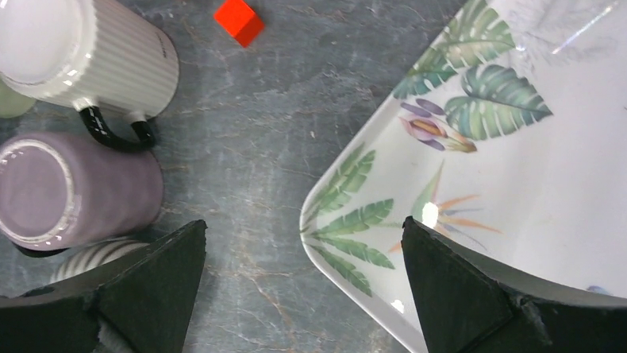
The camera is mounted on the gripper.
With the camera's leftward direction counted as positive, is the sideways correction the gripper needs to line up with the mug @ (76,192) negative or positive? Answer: positive
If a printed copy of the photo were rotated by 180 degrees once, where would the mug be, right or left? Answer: right
